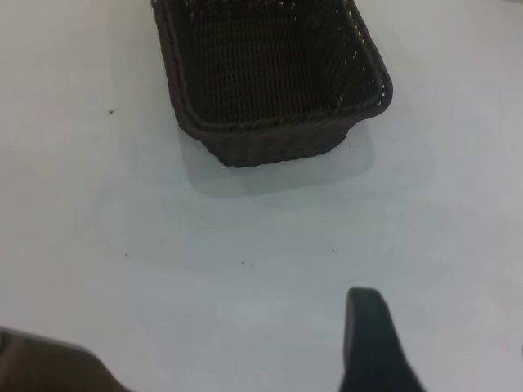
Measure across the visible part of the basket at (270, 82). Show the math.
Actual size ≈ 20.2 cm
Opposite edges: (167, 83), (391, 83)
Apparent size = 391 − 167 = 224 px
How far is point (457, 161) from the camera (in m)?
0.530
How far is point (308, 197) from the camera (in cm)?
49.6
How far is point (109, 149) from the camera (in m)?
0.507
